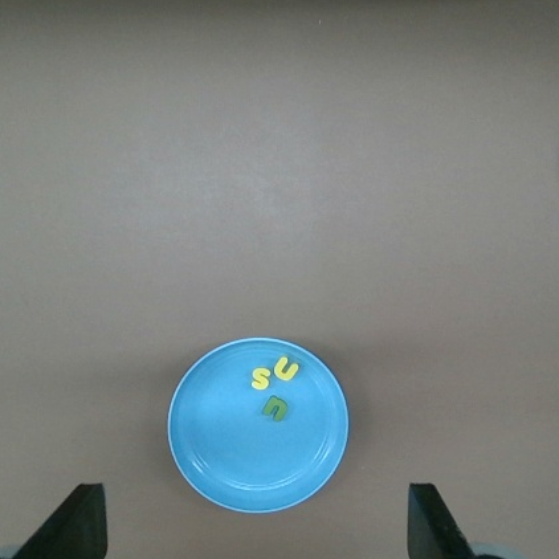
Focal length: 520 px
I need to move sideways to line up with the blue plate located at [228, 453], and the move is 6 cm to the left.
Measured along the approach axis, the fingertips are short of the blue plate located at [228, 453] by 41 cm.
